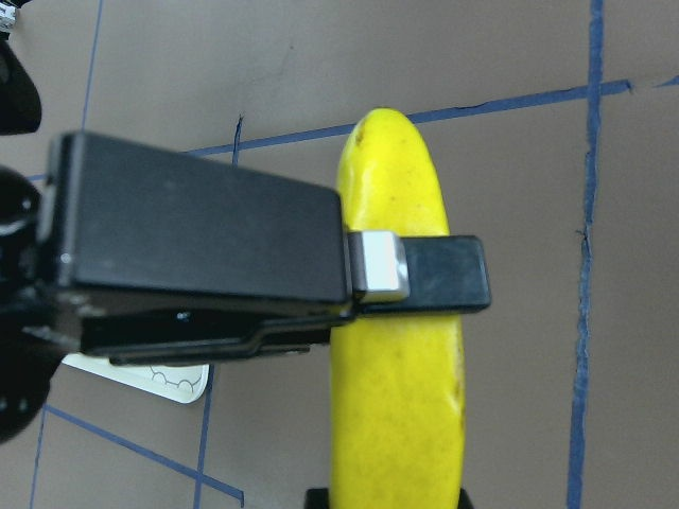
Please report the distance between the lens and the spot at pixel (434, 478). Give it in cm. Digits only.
11.9
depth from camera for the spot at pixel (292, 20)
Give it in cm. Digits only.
57.8
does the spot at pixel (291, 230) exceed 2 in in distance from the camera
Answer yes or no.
yes
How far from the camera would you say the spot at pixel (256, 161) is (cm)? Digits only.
58.5
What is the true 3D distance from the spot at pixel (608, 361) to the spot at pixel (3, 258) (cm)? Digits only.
36.5
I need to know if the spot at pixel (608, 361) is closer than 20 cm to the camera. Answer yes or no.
no
